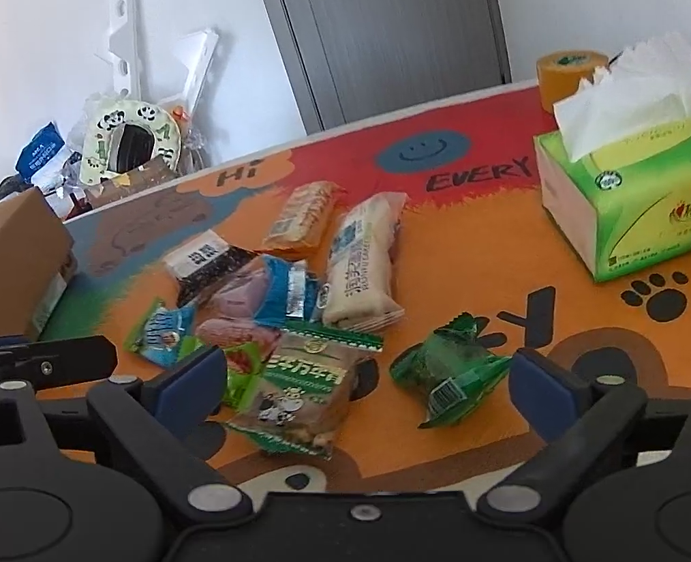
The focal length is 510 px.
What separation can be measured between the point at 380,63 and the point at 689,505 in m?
1.99

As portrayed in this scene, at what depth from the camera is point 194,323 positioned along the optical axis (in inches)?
13.01

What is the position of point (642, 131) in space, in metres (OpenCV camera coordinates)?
(0.178, -0.086, 0.258)

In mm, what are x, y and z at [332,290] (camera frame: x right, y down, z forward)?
(-8, 5, 304)

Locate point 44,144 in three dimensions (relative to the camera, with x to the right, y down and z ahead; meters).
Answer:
(-1.299, -0.551, 1.856)

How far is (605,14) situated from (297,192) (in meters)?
0.99

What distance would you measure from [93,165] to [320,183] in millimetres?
1550

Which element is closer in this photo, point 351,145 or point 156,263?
point 156,263

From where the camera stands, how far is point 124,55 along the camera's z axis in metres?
1.63

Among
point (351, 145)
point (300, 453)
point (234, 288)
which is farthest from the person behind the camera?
point (351, 145)

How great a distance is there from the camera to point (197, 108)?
1.89 meters

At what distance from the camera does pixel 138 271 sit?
453 mm

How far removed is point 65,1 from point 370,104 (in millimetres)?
1336

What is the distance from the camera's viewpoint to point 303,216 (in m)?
0.39

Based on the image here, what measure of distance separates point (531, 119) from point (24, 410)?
1.651ft

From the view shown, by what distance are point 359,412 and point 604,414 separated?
19.1cm

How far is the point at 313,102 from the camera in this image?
6.287ft

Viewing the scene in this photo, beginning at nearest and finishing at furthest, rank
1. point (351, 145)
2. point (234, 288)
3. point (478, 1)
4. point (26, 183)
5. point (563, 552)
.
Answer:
1. point (563, 552)
2. point (234, 288)
3. point (351, 145)
4. point (478, 1)
5. point (26, 183)

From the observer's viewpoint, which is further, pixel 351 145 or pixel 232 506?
pixel 351 145

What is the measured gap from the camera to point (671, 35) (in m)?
0.24

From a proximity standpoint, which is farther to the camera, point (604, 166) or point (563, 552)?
point (604, 166)

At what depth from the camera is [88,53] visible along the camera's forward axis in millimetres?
1719

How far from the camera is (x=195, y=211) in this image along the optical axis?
524mm
